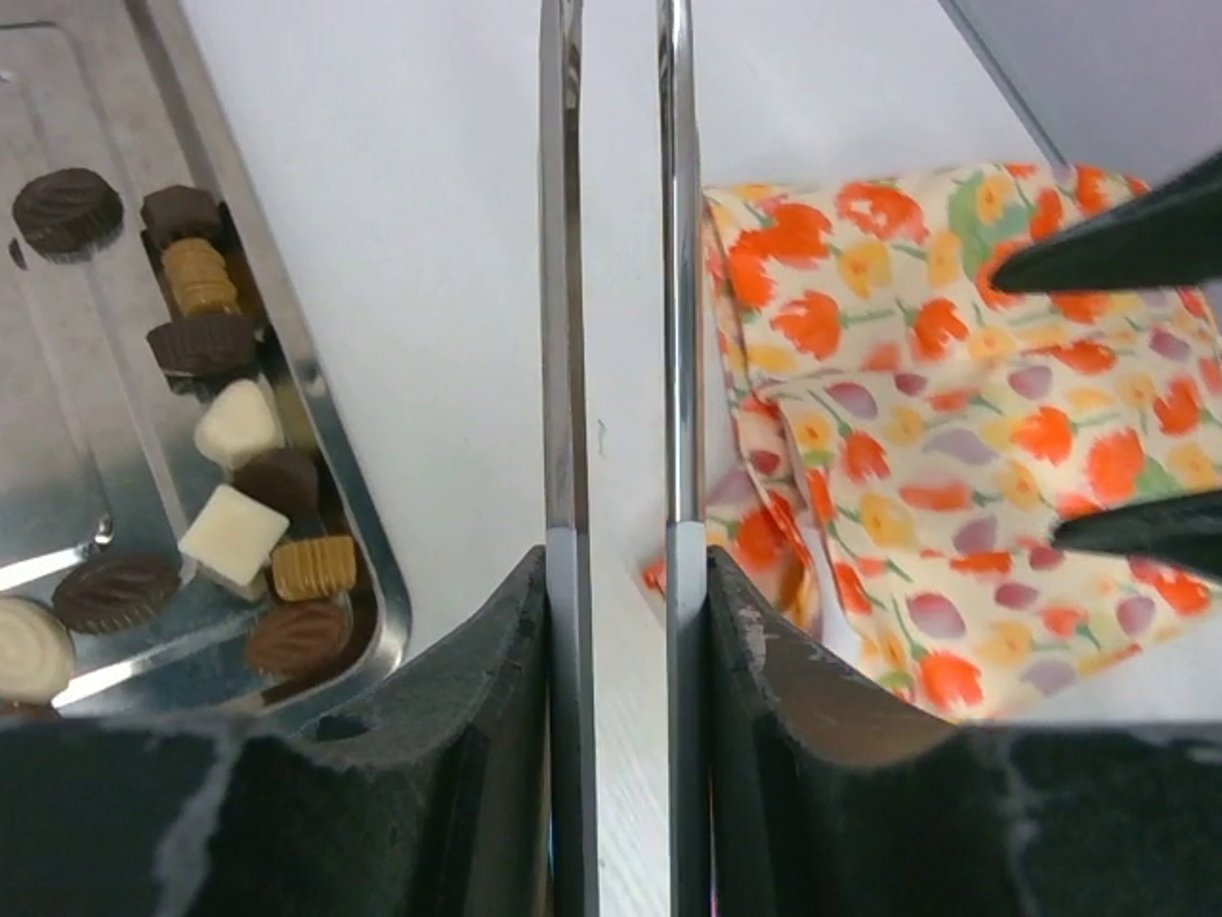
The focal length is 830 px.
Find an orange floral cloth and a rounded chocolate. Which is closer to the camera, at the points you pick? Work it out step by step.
Orange floral cloth: at (957, 411), depth ≈ 41.4 cm
Rounded chocolate: at (113, 593), depth ≈ 27.2 cm
Comparison: 27.2 < 41.4
Closer: rounded chocolate
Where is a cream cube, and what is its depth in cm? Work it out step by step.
Position in the image: (237, 530)
Opposite edges: (215, 580), (256, 502)
Size in the image = √((256 − 215)² + (580 − 502)²) = 88 px
Real size ≈ 2.9 cm
Depth = focal length × real size ÷ size in the image = 830 × 2.9 ÷ 88 = 27.4 cm
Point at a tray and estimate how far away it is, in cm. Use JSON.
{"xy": [12, 463], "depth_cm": 28.6}
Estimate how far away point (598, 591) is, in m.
0.342
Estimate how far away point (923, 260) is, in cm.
41.8
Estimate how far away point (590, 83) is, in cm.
42.2
